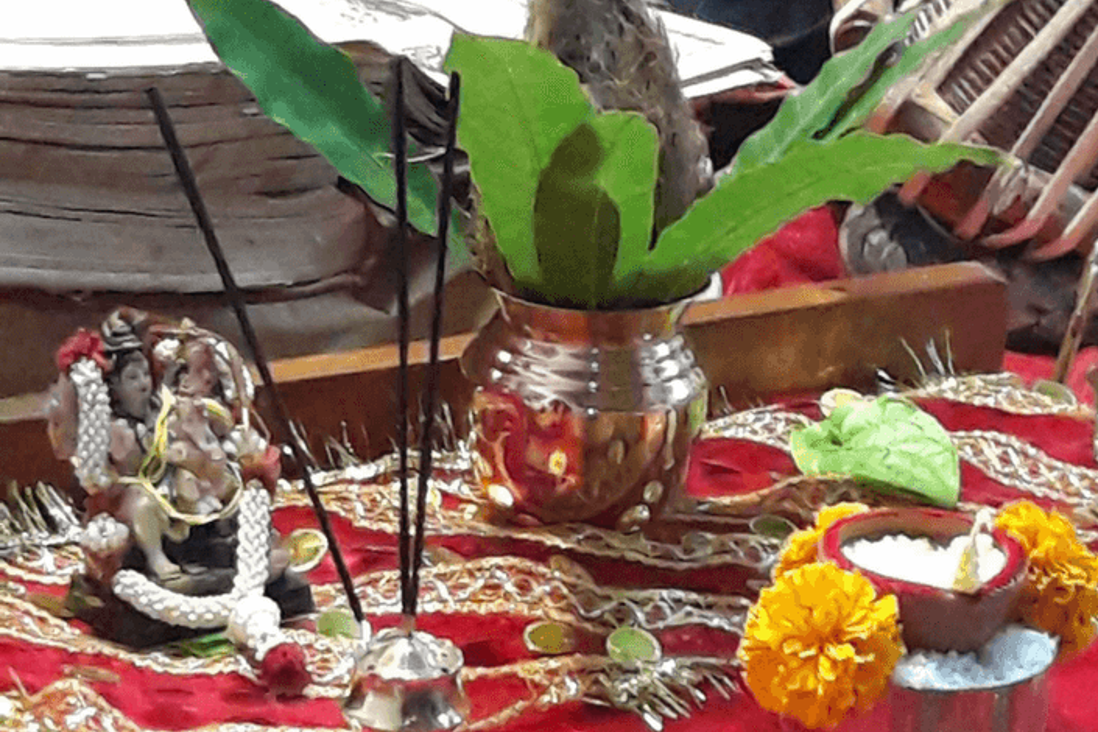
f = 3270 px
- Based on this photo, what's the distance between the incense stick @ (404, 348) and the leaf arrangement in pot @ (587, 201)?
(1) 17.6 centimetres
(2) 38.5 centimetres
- 1
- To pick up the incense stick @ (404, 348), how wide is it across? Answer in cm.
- 0.3 centimetres
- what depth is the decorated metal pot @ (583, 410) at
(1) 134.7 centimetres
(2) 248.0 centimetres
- 1
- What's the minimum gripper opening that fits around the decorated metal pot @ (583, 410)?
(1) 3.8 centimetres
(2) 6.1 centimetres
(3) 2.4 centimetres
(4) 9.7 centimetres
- 4
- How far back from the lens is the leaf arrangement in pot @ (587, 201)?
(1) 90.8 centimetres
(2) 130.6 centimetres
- 2
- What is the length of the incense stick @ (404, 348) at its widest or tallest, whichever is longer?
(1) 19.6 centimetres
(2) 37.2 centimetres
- 1
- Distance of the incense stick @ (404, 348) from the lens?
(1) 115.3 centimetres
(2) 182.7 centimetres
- 1
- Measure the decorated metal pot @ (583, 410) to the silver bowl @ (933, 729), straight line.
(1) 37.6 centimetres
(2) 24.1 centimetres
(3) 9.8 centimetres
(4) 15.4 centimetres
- 2
